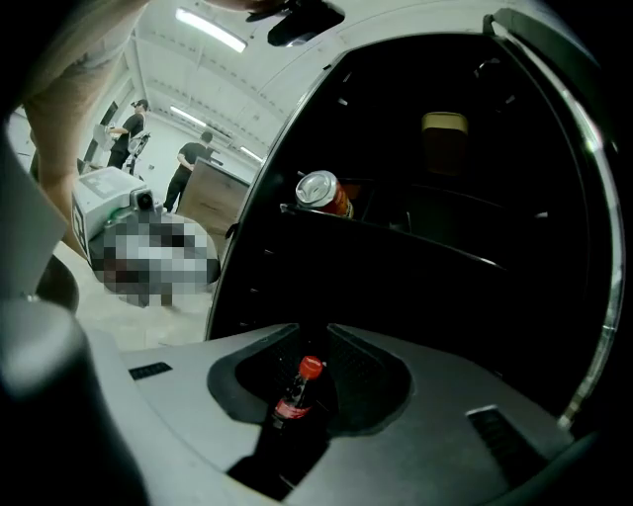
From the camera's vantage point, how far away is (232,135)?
11.924 ft

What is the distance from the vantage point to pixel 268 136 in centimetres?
354.5

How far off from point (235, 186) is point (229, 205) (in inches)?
4.03

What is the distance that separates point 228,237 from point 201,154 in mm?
2745

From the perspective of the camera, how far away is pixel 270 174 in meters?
0.206

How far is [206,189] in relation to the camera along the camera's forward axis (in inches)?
23.15

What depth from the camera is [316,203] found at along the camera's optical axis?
0.191 meters

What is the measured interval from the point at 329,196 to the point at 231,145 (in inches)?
233.65

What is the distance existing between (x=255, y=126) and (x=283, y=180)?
462.1 centimetres

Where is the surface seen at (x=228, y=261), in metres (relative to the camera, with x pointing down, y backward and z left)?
(0.015, -0.197, 0.126)

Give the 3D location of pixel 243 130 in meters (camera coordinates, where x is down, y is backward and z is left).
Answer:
(-3.489, -3.424, 2.119)

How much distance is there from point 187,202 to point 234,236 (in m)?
0.619

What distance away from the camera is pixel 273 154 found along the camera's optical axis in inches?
7.86

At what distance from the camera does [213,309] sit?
0.197 metres

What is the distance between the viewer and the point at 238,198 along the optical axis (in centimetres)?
72.0

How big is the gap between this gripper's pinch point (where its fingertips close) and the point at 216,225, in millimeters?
782

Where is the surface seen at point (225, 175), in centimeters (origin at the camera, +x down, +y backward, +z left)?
(-37.4, -63.0, 45.3)

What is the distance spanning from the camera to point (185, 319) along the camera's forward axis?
551 mm

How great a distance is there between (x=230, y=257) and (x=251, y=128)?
192.37 inches
